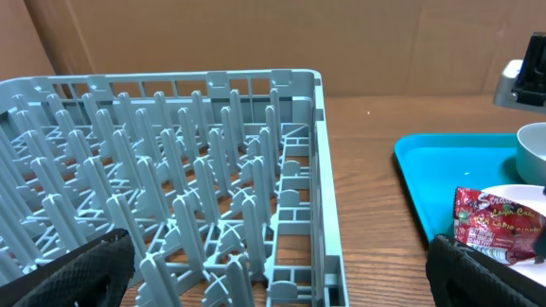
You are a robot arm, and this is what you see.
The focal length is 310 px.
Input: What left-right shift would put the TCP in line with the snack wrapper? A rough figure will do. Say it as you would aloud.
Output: right: eighteen centimetres
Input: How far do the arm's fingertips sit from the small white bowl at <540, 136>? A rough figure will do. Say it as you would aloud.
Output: forty-three centimetres
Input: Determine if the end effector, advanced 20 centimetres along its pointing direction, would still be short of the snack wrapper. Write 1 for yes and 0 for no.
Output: 0
